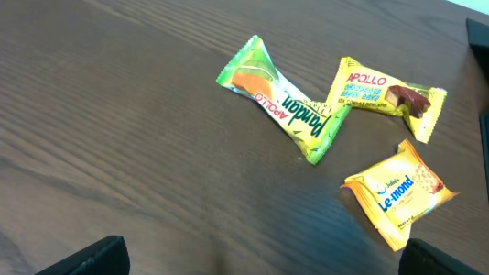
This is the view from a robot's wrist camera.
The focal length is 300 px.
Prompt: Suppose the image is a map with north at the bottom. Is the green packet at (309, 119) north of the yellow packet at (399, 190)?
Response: no

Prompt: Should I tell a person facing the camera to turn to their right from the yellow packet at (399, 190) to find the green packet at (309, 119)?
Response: yes

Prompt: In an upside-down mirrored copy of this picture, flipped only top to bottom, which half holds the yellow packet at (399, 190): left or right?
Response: right

